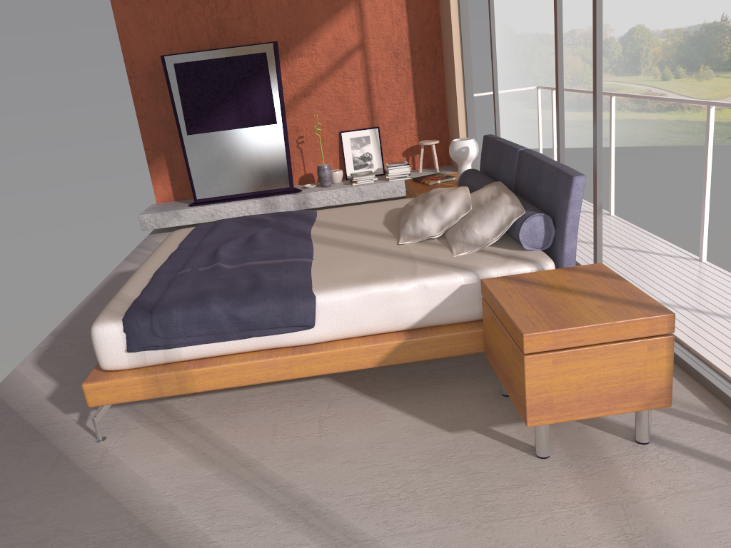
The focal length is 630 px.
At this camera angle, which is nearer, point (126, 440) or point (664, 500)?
point (664, 500)

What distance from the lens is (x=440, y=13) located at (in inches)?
273

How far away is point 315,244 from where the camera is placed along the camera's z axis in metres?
3.74

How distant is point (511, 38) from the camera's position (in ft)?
75.5

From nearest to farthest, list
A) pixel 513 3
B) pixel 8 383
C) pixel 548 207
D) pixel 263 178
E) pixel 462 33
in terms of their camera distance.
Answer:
pixel 548 207, pixel 8 383, pixel 462 33, pixel 263 178, pixel 513 3

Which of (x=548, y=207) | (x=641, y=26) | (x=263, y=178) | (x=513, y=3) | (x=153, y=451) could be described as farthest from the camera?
(x=513, y=3)

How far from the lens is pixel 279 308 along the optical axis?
290 cm

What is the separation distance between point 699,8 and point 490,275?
20.8m

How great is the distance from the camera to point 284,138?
22.4 feet

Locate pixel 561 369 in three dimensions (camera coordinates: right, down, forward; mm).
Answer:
(720, 353, 2325)

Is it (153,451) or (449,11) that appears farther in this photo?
(449,11)

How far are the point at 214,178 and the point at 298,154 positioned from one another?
103 cm

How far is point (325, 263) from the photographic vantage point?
3.35m

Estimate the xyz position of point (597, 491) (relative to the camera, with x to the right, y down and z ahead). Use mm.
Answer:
(834, 783, 2273)

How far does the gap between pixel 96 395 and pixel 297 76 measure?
197 inches

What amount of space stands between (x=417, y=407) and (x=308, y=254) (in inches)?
42.5

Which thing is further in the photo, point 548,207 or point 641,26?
point 641,26

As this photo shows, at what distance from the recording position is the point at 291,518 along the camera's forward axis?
233 centimetres

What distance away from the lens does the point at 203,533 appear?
231cm

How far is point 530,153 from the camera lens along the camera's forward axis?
355cm

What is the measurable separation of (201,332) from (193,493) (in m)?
0.71

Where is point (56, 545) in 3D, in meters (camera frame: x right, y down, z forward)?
(-1.14, 1.01, 2.35)

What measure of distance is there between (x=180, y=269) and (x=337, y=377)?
3.51 feet
